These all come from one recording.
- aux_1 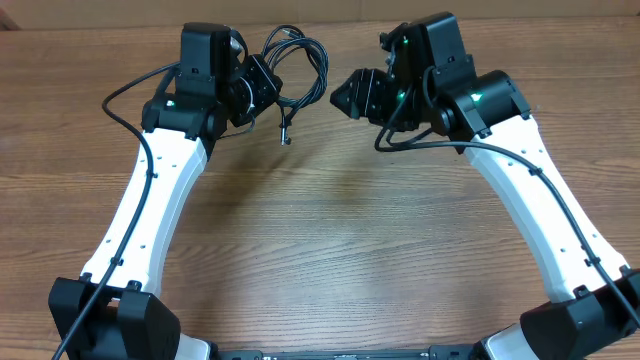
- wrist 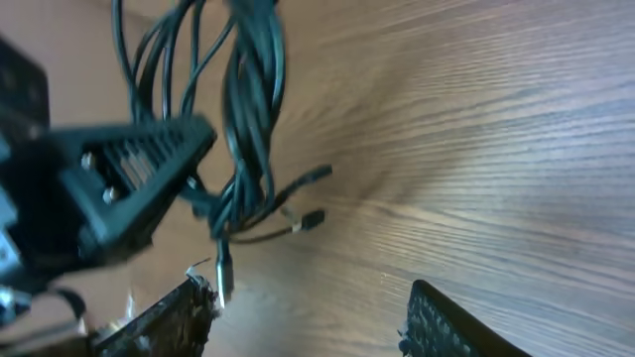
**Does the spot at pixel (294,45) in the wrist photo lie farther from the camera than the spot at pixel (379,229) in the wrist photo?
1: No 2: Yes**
2: Yes

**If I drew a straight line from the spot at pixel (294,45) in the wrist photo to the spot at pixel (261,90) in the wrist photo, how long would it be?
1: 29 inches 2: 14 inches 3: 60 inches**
2: 14 inches

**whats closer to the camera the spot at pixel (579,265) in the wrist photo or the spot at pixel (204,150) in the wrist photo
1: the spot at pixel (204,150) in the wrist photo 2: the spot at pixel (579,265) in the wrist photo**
1: the spot at pixel (204,150) in the wrist photo

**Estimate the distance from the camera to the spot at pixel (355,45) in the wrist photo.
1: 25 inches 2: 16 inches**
2: 16 inches

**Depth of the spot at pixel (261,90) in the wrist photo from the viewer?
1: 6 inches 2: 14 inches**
1: 6 inches

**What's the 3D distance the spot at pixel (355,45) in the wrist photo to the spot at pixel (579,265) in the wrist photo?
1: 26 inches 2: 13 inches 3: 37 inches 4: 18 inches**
2: 13 inches

